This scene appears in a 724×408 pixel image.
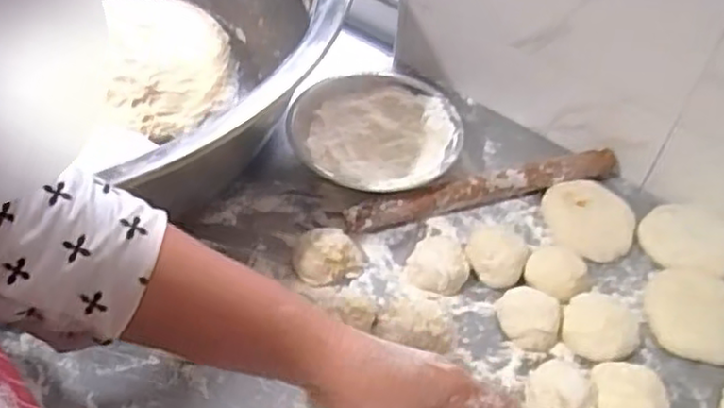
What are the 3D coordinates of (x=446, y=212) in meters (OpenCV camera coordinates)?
(0.083, 0.008, 0.683)

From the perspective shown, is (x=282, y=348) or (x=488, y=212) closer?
(x=282, y=348)

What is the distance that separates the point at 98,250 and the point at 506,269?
1.270 feet

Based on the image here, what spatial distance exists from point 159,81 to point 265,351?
0.443 meters

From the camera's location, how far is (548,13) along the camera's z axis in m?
0.695

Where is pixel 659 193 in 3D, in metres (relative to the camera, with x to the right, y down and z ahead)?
(0.308, -0.011, 0.721)

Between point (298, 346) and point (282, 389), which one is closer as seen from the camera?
point (298, 346)

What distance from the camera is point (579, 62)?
27.26 inches

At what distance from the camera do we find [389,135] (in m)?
0.729

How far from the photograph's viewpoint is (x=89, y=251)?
1.128 ft

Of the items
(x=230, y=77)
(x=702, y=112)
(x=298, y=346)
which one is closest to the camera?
(x=298, y=346)

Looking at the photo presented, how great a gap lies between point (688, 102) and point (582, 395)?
0.987ft

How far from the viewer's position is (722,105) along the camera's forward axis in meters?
0.634

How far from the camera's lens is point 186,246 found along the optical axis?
371 mm

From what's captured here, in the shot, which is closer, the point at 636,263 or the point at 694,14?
the point at 694,14

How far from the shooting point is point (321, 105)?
29.09 inches

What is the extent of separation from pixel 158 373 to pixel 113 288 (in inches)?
9.14

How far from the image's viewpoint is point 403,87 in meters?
0.754

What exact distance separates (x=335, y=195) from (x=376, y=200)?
0.205 feet

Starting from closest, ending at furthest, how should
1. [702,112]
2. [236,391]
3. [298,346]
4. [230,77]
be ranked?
[298,346] → [236,391] → [702,112] → [230,77]

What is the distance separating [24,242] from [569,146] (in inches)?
22.87

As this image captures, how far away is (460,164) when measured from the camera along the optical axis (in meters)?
0.734

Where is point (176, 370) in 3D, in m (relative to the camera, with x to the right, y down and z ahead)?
(-0.152, 0.137, 0.560)
